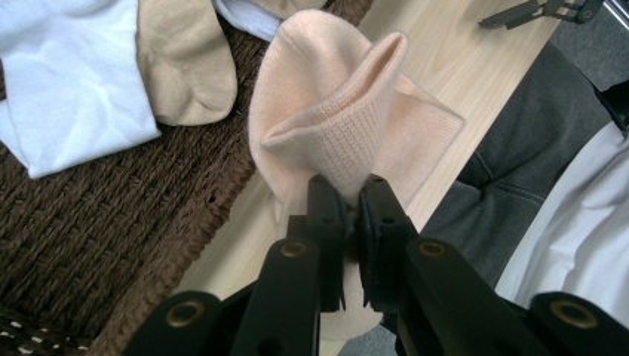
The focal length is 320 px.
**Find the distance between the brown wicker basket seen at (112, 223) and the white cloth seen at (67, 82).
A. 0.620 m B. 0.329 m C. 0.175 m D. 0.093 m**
D

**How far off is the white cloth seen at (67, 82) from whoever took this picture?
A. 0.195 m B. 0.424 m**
A

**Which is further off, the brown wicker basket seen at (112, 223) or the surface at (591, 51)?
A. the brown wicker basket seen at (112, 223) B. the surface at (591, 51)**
B

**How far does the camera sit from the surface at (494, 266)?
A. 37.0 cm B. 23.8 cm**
A

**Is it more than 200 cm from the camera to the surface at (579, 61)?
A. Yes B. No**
B

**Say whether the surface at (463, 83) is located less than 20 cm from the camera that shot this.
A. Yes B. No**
B

